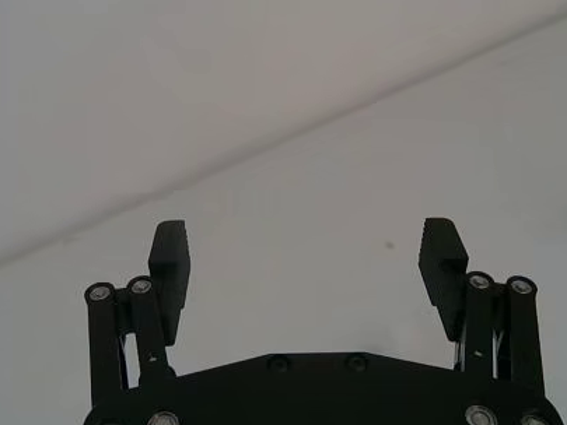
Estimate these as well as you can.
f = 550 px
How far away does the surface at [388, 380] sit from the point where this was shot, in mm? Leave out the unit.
109
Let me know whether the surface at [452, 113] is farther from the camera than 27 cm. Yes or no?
yes
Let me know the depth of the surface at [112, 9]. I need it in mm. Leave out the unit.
353
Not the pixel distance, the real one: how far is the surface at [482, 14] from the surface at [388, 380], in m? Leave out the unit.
0.488
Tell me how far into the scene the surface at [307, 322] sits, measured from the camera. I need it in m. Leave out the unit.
0.302
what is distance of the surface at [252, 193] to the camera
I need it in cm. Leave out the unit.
40.7
